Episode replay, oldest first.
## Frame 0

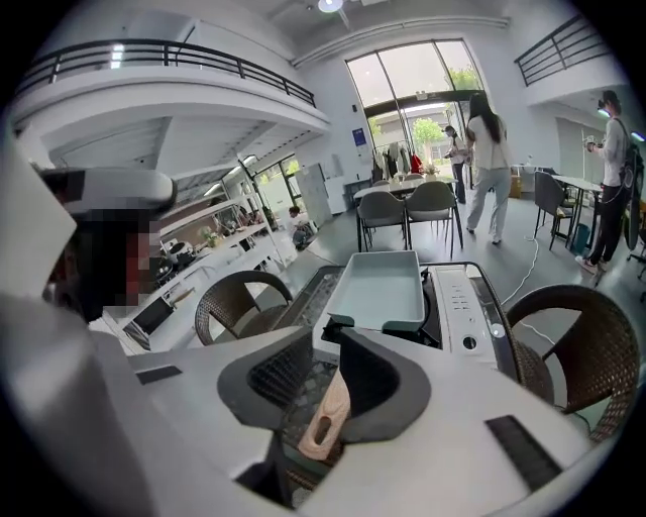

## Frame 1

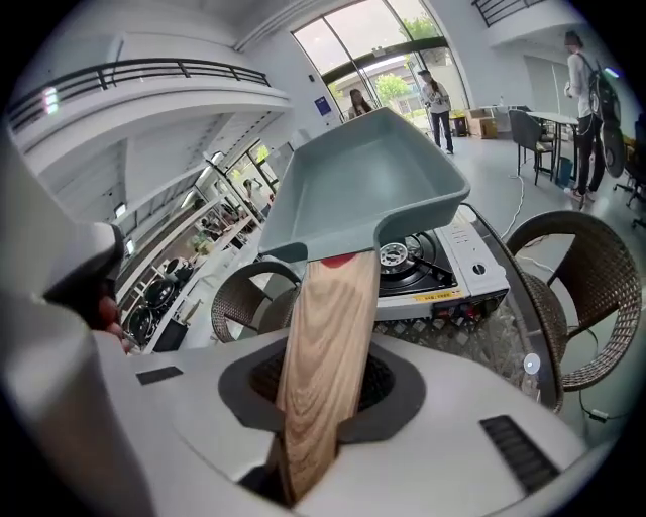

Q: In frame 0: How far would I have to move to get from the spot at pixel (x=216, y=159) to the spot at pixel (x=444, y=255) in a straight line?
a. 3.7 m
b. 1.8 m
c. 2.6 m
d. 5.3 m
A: d
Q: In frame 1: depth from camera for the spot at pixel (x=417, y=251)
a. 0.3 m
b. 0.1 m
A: a
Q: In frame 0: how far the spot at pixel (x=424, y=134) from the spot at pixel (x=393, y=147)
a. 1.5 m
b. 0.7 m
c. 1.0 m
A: c
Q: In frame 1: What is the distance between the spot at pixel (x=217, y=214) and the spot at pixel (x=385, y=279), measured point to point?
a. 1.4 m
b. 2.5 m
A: b
